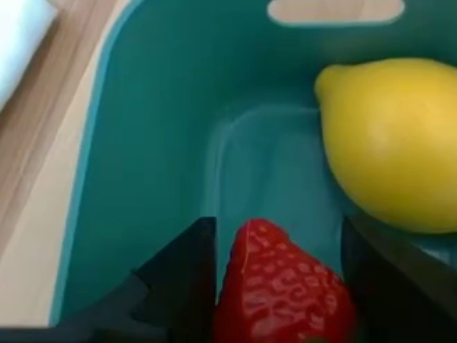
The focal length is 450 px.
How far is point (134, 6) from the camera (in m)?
0.105
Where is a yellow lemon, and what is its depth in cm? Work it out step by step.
Pixel: (421, 146)
Opposite edges: (412, 59), (429, 233)
Span in the image = sqrt((429 - 412)^2 + (233 - 59)^2) = 175 px
True span: about 4.3 cm
Depth = focal length * true span / span in the image = 450 * 4.3 / 175 = 11.1 cm
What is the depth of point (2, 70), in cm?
16.8
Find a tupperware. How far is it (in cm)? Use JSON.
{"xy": [138, 88], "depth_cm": 11.5}
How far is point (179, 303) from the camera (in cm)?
6.4
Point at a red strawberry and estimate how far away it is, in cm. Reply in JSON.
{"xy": [282, 302], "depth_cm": 8.7}
